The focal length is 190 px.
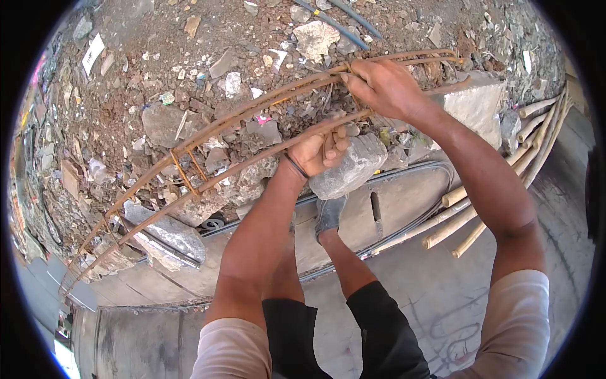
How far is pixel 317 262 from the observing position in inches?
37.42

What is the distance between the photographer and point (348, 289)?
51.5cm

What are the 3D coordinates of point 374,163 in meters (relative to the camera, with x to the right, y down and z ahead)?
(0.158, -0.073, 0.426)

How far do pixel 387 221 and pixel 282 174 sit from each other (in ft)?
2.308

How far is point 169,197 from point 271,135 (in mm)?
324

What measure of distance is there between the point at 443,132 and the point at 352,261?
0.456 meters

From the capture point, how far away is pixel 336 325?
0.903 metres

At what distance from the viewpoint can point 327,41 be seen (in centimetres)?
23.3

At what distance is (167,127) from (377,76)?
362 millimetres

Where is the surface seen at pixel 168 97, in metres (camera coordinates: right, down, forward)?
(-0.238, -0.169, 0.242)

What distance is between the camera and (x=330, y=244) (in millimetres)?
640

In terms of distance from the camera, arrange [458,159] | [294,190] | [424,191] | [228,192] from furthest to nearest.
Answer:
[424,191]
[228,192]
[294,190]
[458,159]

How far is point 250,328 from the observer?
187 millimetres

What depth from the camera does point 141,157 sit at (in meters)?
0.306

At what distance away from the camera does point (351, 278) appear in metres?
0.516

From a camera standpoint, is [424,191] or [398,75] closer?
[398,75]

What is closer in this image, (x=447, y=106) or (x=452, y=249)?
(x=447, y=106)

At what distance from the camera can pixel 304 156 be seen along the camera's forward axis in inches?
13.13

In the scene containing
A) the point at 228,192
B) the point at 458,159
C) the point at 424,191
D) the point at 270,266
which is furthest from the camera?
the point at 424,191

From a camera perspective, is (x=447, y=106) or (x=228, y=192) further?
(x=228, y=192)

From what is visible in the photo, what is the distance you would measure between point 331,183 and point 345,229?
1.464ft

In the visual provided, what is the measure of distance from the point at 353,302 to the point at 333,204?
31.7cm

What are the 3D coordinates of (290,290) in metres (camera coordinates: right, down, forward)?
(-0.041, 0.253, 0.466)
